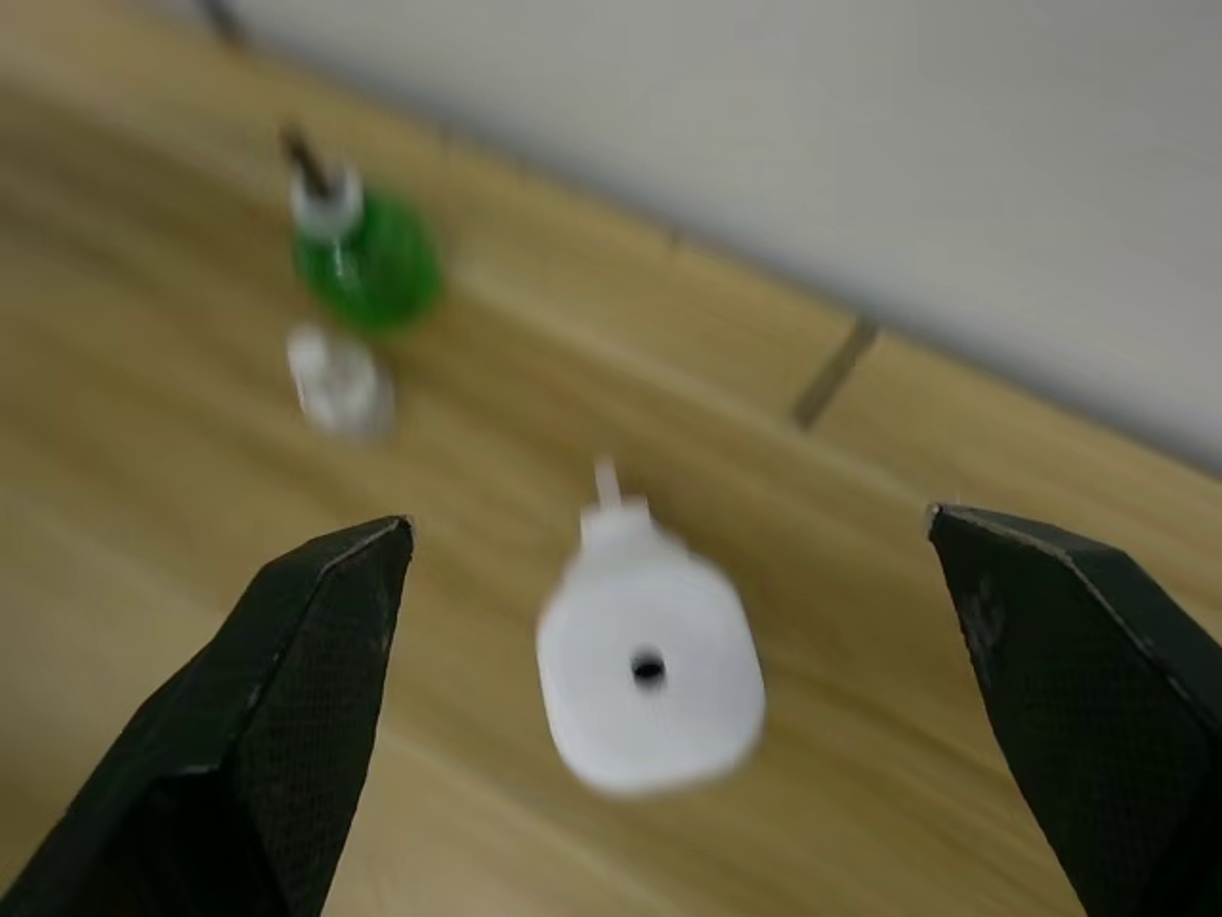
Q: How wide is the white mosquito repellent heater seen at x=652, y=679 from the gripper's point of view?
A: 5.4 centimetres
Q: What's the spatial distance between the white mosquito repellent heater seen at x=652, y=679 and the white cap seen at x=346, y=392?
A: 13.5 centimetres
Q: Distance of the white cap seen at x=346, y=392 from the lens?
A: 24.5 centimetres
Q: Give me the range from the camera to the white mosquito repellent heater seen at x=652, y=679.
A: 19.3 centimetres
